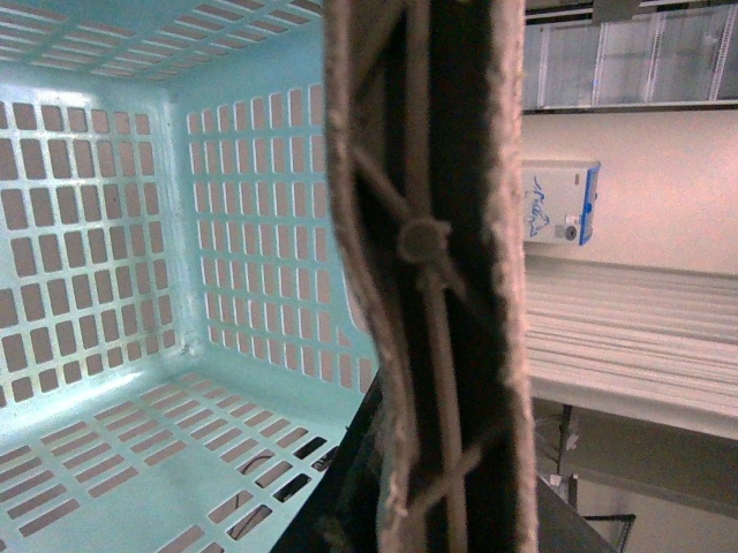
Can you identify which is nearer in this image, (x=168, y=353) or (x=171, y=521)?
(x=171, y=521)

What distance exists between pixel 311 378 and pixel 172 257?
0.136 metres

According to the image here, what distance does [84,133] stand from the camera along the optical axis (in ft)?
0.890

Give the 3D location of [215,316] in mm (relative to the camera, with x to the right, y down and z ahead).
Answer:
(-114, 25, 341)

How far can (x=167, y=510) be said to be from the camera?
230 mm

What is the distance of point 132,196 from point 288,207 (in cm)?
11.0

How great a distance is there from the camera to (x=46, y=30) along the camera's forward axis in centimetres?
20.6

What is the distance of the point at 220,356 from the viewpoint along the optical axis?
343mm

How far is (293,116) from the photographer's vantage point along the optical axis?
26.1 cm

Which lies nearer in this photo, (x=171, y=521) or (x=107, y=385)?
(x=171, y=521)

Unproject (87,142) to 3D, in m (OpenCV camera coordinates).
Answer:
(-0.169, -0.084, 0.273)

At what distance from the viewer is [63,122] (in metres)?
0.262

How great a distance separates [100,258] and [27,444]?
117 mm

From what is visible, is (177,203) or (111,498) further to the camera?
(177,203)

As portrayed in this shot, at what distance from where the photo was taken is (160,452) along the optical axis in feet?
0.873

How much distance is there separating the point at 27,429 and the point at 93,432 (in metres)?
0.037

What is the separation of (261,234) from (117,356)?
0.132 metres

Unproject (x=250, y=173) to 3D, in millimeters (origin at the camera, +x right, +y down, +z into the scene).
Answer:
(-74, -69, 289)

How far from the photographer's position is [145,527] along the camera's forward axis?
223 millimetres

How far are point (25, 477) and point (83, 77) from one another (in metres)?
0.227

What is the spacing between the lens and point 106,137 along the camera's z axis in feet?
0.923
